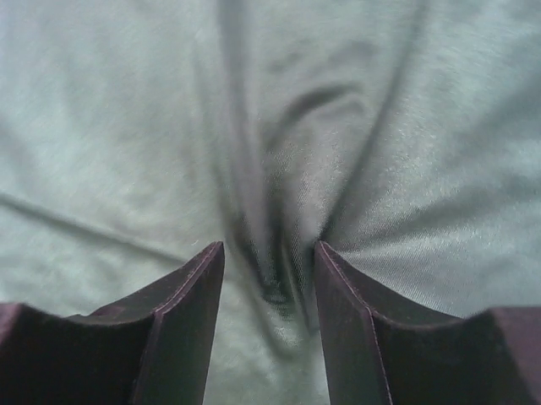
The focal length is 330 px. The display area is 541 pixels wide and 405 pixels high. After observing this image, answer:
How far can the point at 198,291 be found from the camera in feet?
0.322

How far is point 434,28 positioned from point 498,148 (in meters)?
0.052

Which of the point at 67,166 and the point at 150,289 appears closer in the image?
the point at 150,289

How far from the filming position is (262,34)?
137 mm

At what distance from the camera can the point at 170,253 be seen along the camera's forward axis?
0.567 ft

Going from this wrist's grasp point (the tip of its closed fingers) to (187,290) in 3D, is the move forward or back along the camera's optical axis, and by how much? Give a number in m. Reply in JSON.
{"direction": "back", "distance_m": 0.060}

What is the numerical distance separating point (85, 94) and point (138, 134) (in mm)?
35

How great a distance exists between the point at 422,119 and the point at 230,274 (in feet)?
0.372

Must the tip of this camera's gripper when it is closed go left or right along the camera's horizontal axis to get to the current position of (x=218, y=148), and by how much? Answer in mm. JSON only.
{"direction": "left", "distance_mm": 23}

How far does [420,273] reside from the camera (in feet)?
0.478

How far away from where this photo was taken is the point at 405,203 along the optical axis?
14.0 centimetres

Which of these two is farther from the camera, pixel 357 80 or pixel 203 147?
pixel 203 147

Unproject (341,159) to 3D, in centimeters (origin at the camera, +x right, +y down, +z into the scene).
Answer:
(3.0, -2.0, 14.4)

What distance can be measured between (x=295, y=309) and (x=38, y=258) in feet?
0.495

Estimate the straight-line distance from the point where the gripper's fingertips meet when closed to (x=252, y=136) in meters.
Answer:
0.051

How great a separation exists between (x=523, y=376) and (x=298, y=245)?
12.5 centimetres

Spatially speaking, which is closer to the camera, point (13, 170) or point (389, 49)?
point (389, 49)

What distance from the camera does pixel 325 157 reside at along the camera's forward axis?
0.477 ft

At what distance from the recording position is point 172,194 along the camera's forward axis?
0.169 m

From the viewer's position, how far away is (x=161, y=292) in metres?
0.088

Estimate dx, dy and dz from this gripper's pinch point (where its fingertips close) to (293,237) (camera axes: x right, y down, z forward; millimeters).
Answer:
(12, -5, 5)

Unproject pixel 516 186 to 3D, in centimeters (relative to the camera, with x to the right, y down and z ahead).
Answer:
(9.6, -0.8, 12.8)

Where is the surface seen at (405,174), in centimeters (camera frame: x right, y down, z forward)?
(5.7, -1.3, 13.9)

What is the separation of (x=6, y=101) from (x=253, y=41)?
13.8 cm

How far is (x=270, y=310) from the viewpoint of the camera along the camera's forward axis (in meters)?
0.169

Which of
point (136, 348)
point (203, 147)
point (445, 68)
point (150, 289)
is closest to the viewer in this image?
point (136, 348)

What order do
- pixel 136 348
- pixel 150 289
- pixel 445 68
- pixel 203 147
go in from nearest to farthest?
pixel 136 348 → pixel 150 289 → pixel 445 68 → pixel 203 147
